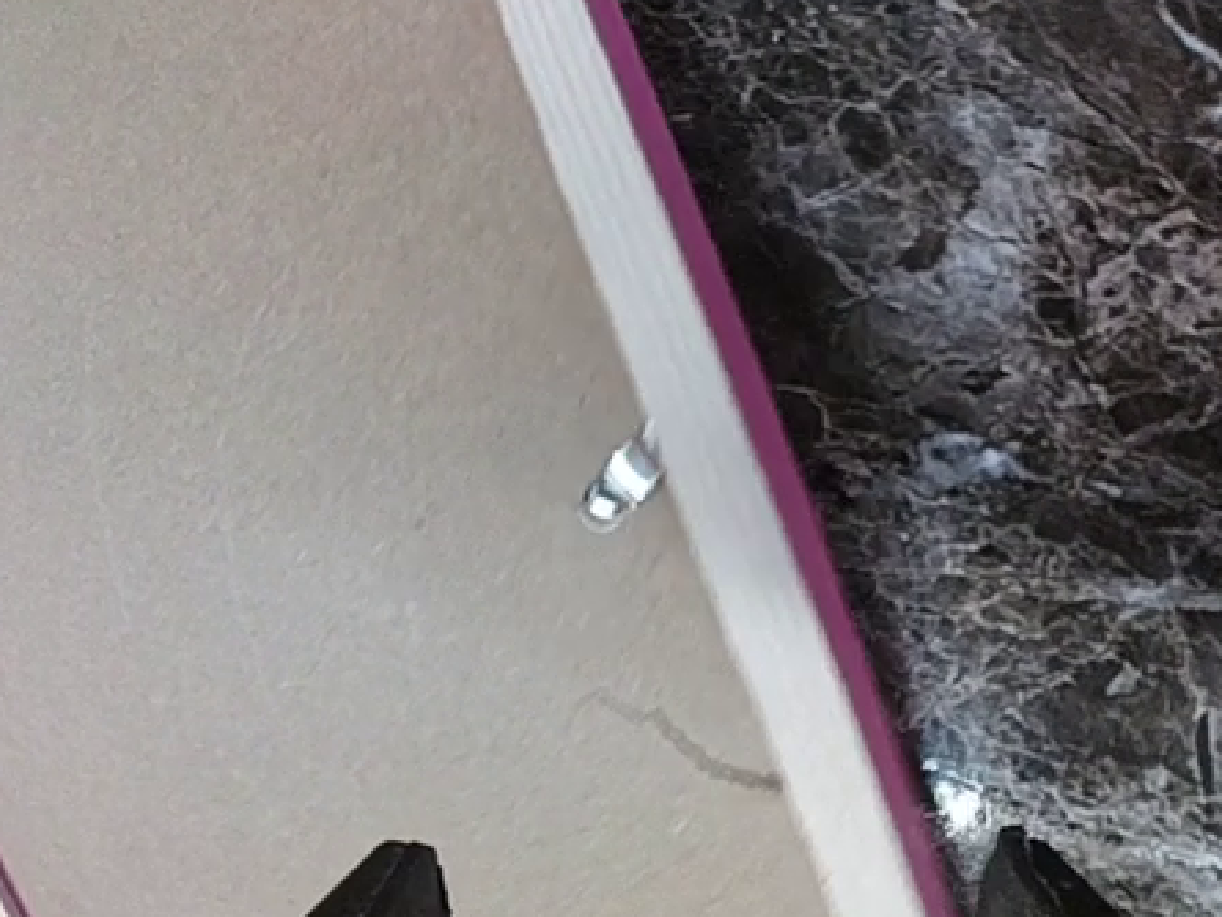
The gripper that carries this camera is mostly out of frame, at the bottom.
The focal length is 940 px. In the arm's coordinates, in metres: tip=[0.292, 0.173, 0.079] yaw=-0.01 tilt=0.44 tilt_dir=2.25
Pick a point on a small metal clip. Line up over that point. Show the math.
Small metal clip: pixel (632, 476)
Spot straight below the gripper: (807, 712)
Gap right in the picture ≈ -0.032 m
Gap up in the picture ≈ 0.035 m
Picture right, in the arm's axes = (cos(yaw), sin(yaw)) = (cos(-0.01), sin(-0.01)) = (1.000, -0.010)
Picture up, in the arm's axes = (-sin(yaw), cos(yaw)) = (0.010, 1.000)
Move = gap right × picture right + gap up × picture up = -0.032 × (1.000, -0.010) + 0.035 × (0.010, 1.000) = (-0.032, 0.035) m
Target = tip + move = (0.292, 0.173) + (-0.032, 0.035) = (0.260, 0.208) m
Distance to move = √((-0.032)² + 0.035²) = 0.047 m
Already lined up (within 0.02 m)? 0.047 ≥ 0.02, so no
